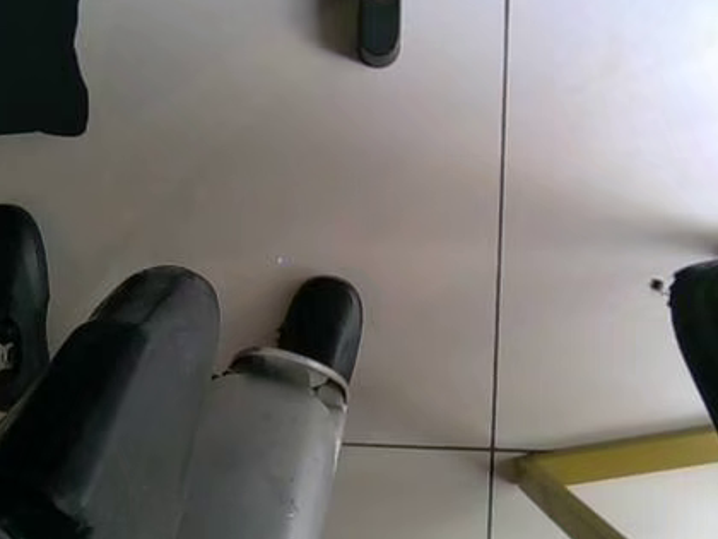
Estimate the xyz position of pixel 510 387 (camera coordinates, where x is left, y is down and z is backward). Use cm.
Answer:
(-14.4, 11.2, -67.5)

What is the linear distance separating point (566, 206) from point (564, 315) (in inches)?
4.08

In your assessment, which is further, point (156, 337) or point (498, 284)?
point (498, 284)

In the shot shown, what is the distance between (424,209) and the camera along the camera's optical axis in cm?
65.4

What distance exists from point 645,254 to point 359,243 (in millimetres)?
268

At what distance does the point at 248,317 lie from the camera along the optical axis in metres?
0.669

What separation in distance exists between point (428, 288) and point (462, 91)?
18.6 centimetres

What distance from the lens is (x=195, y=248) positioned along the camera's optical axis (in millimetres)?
659

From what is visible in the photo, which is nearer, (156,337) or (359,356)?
(156,337)

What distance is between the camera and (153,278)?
92mm

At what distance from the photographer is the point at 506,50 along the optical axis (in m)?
0.625

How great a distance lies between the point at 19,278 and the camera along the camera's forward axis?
0.624 metres

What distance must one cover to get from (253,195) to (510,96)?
255 millimetres

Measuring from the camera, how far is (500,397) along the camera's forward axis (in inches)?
26.66

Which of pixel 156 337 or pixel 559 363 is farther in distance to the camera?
pixel 559 363

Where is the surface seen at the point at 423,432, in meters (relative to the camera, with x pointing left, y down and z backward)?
(-0.062, 0.156, -0.682)

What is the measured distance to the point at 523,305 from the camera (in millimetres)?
666

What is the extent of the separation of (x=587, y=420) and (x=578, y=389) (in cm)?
3.1

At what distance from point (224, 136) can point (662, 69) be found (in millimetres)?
408

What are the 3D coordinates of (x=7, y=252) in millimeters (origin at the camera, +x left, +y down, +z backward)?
(320, -15, -620)

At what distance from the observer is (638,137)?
64.2 centimetres
